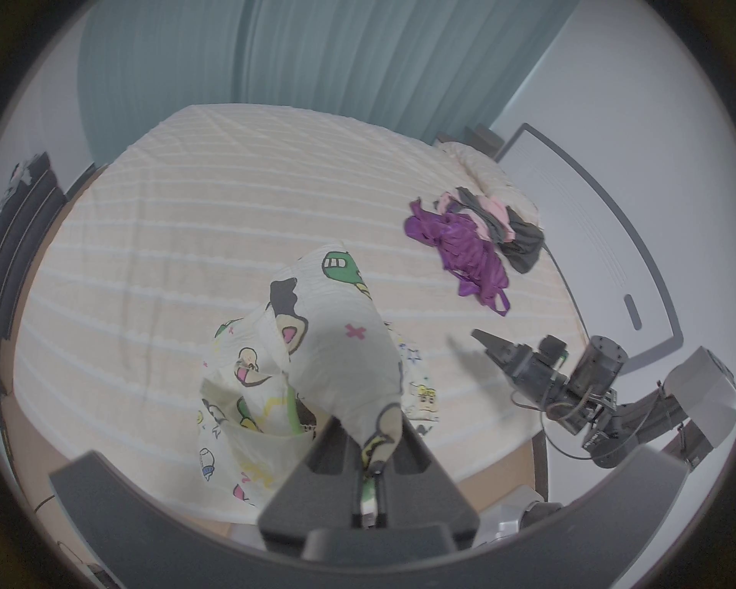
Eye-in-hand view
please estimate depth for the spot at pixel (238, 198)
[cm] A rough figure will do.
Maybe 37 centimeters.
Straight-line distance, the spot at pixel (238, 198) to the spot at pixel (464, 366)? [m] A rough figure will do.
That's roughly 0.60 meters.
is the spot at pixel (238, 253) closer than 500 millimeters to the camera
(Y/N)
Y
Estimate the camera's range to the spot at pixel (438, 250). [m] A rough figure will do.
Approximately 0.49 meters.
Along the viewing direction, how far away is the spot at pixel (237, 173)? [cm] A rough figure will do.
Roughly 41 centimeters from the viewpoint.
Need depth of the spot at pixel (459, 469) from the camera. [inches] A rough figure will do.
About 10 inches from the camera.
